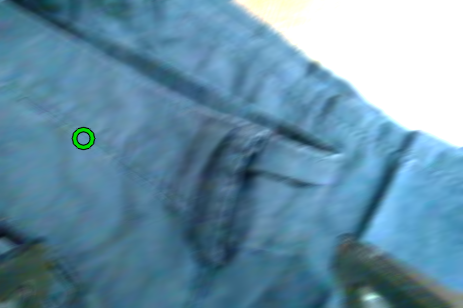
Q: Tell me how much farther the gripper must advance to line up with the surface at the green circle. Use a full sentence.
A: To be level with the surface at the green circle, the gripper must still advance 6.1 centimeters.
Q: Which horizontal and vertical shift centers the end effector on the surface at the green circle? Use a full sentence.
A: The horizontal and vertical correction to target the surface at the green circle is 5.3 centimeters left and 1.2 centimeters up.
